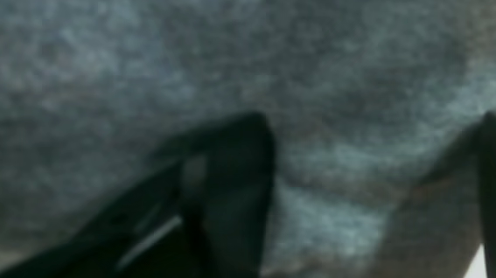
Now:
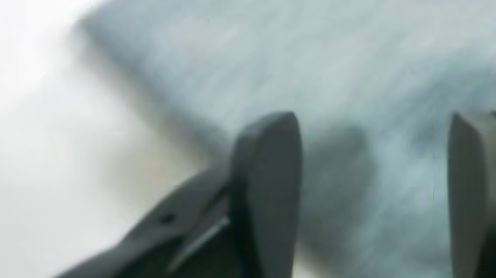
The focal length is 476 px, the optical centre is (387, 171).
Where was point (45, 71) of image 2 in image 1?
out of view
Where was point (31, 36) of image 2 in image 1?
out of view
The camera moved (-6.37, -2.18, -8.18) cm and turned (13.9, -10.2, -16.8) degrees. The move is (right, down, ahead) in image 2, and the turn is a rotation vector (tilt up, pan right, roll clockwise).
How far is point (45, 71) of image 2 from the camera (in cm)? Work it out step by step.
Same point in image 1: out of view, so can't triangulate
Depth by eye: about 18.8 cm
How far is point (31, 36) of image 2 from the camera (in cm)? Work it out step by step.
Same point in image 1: out of view, so can't triangulate
Depth by eye: about 18.9 cm
